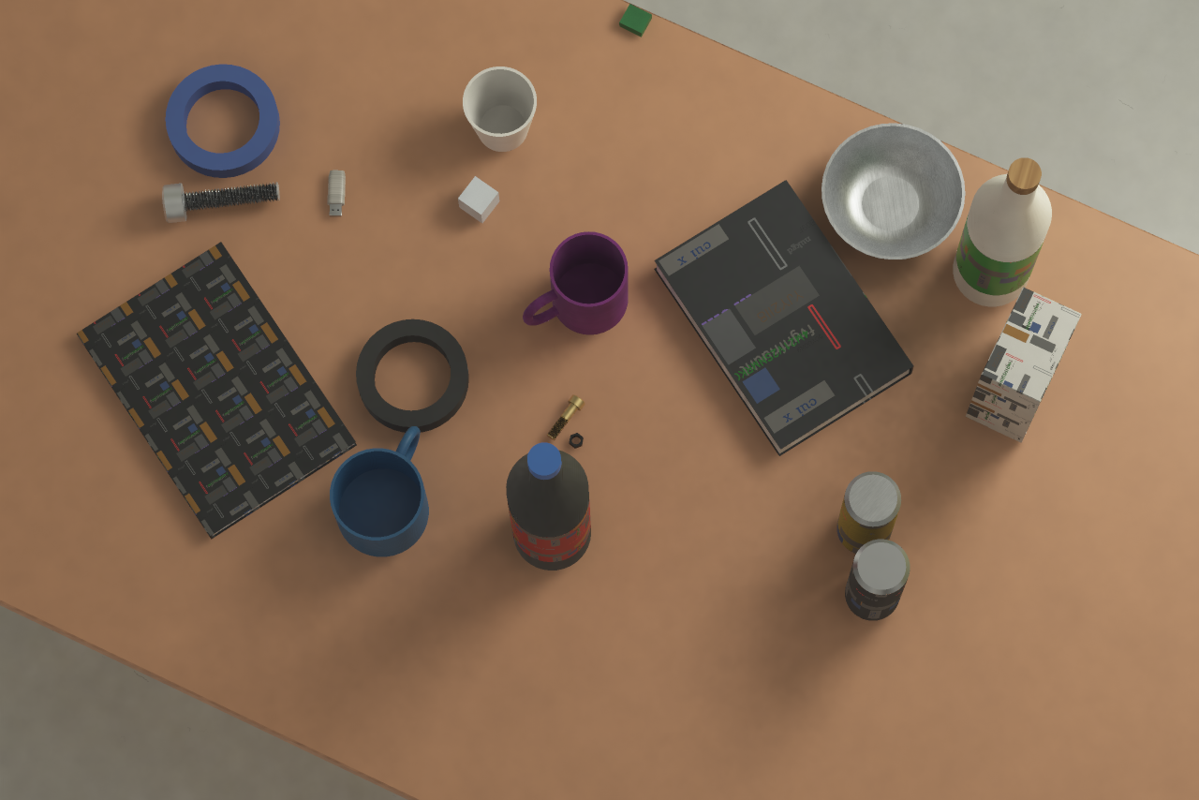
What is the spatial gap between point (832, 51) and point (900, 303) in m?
0.986

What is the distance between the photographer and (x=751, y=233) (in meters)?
3.345

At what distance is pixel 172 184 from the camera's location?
11.051ft

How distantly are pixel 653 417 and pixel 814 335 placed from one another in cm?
17.6

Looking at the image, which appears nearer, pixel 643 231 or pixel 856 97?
pixel 643 231

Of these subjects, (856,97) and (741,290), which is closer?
(741,290)

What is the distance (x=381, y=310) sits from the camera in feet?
11.023

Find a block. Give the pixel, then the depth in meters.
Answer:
(635,20), 3.422 meters

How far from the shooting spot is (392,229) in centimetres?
338.1

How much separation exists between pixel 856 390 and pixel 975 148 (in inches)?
39.89

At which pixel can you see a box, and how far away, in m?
[1022,364], 3.175 m

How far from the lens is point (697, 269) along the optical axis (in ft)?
10.947

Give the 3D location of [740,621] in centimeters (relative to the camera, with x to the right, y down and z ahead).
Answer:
(13.6, 21.4, 327.7)

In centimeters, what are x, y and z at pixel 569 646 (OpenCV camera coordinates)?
(-2.8, 23.8, 327.3)

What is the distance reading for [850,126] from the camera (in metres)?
3.403

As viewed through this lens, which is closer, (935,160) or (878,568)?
(878,568)

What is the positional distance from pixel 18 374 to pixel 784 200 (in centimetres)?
77.4

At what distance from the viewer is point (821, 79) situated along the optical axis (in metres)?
4.270

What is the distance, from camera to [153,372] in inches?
131.18
